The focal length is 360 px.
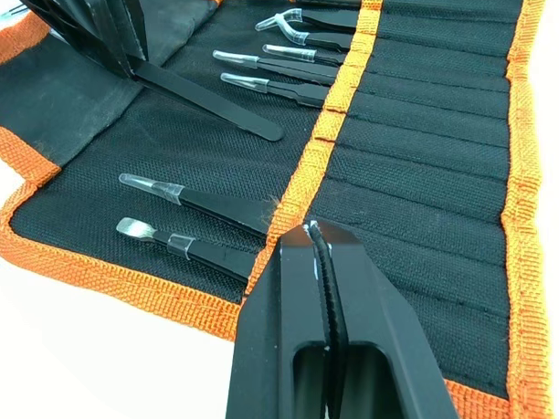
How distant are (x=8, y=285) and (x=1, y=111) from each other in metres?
0.09

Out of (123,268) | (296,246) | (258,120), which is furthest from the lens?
(258,120)

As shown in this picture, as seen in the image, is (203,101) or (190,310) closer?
(190,310)

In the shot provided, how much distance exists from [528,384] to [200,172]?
11.0cm

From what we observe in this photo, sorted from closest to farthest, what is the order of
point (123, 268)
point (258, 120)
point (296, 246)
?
point (296, 246) → point (123, 268) → point (258, 120)

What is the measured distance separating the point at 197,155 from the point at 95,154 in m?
0.04

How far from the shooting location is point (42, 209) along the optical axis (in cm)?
12.3

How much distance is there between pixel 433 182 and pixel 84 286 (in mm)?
114

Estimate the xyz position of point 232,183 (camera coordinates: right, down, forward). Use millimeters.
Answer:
(-16, -9, 122)

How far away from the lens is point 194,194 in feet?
0.39

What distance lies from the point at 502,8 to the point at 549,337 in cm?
14.7

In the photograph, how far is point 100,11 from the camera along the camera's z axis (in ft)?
0.41

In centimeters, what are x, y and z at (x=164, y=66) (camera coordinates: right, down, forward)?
(-5.4, -6.7, 16.6)

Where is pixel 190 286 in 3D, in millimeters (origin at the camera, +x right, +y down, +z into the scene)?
(-26, 22, 103)

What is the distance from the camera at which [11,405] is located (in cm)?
8.7

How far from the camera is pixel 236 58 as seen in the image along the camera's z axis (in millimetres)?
162

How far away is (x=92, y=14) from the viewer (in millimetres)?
124

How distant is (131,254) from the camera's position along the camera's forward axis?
0.11m

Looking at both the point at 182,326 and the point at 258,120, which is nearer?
the point at 182,326

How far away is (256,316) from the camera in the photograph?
0.07 meters

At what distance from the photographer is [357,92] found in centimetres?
14.5

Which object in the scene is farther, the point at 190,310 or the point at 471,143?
the point at 471,143

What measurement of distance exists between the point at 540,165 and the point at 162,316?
12.9 centimetres
